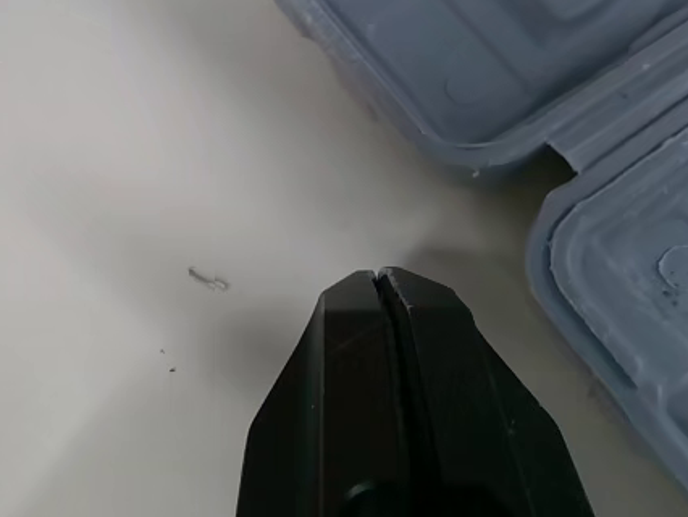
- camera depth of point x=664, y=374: 3.8 inches
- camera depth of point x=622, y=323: 3.9 inches
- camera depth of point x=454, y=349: 2.8 inches
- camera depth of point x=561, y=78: 4.8 inches
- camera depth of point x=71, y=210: 5.6 inches
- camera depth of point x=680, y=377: 3.8 inches
